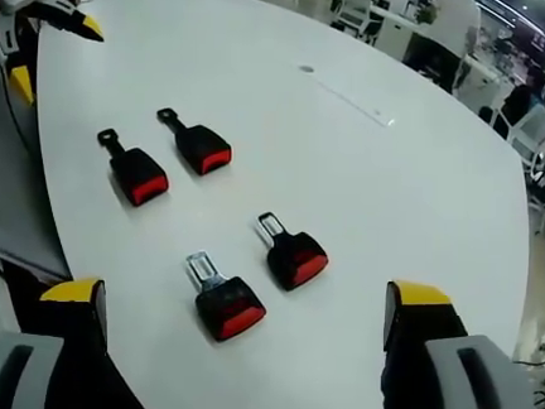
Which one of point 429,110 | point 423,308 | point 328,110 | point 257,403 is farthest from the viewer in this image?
point 429,110

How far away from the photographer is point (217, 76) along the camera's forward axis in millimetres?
518

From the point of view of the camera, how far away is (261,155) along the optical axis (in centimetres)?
39.9

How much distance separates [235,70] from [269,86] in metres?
0.10

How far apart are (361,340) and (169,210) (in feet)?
0.88

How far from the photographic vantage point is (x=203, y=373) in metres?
0.20

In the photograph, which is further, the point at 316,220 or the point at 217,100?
the point at 217,100

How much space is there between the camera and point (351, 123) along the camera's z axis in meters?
0.55

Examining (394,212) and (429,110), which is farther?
(429,110)

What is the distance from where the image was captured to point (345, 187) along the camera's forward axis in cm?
40.5

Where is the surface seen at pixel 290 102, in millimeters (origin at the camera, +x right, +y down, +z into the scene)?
(42, -207, 522)

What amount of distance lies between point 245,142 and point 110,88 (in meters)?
0.30

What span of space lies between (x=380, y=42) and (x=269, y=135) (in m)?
3.15

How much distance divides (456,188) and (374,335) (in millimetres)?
435

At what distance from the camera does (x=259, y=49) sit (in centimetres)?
67.0

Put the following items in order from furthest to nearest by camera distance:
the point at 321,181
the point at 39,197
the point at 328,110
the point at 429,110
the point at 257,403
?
the point at 429,110 → the point at 328,110 → the point at 321,181 → the point at 39,197 → the point at 257,403

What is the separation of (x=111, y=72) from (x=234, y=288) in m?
0.53

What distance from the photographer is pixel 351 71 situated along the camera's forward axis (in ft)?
2.41

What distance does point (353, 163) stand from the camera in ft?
1.48

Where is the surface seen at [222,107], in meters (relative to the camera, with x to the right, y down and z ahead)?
(-0.087, -0.173, 0.453)

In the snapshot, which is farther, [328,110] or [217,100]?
[328,110]

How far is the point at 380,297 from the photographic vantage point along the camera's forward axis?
0.30 meters

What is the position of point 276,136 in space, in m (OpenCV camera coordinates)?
(0.009, -0.112, 0.438)
